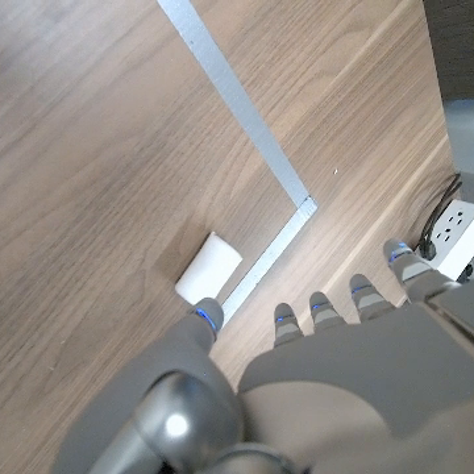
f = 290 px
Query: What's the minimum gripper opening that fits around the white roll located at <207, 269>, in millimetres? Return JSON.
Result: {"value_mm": 32}
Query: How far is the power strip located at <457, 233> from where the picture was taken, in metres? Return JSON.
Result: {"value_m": 0.400}
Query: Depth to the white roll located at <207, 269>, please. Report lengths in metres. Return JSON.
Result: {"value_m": 0.239}
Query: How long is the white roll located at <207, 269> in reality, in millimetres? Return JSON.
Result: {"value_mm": 53}
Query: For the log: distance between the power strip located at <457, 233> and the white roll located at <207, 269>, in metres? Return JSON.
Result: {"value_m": 0.349}
